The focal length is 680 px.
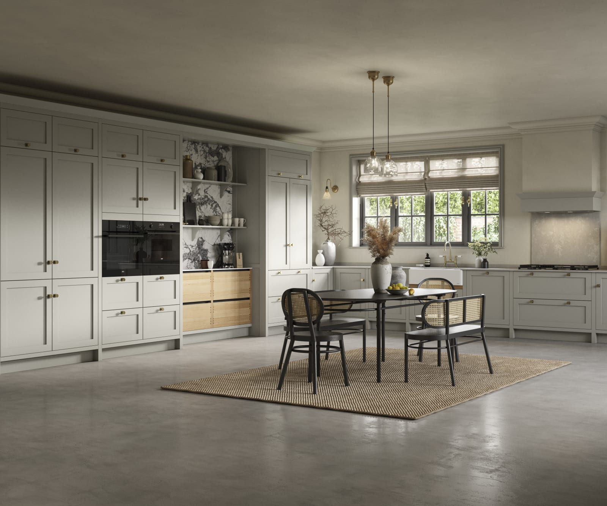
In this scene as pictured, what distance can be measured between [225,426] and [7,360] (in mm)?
2800

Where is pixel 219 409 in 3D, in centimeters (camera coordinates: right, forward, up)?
(-58, 462, -107)

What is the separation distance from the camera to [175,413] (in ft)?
14.8

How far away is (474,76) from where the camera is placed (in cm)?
604

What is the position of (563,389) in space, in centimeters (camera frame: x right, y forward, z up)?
(202, 524, -106)

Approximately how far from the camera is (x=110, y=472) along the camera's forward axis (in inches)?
129

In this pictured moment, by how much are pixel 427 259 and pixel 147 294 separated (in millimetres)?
3957

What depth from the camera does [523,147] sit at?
8430 mm

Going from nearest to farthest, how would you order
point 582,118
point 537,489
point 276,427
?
point 537,489
point 276,427
point 582,118

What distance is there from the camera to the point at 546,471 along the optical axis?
3.27 meters

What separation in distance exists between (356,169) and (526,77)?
4.10m

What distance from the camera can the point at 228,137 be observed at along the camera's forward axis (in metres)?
8.09

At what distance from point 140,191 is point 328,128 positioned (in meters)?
2.89

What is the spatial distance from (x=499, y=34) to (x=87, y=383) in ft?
13.7

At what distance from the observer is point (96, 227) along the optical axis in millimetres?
6621

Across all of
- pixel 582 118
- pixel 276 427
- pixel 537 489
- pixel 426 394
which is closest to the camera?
pixel 537 489

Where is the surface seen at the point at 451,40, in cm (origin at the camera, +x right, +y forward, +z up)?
(109, 496, 156)

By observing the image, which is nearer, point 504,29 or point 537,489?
point 537,489

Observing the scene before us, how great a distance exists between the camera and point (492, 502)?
285cm

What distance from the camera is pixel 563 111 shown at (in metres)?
7.62

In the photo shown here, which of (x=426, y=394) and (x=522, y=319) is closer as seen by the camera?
(x=426, y=394)

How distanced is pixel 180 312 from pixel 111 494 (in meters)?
4.57

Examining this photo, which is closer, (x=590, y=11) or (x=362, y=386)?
(x=590, y=11)
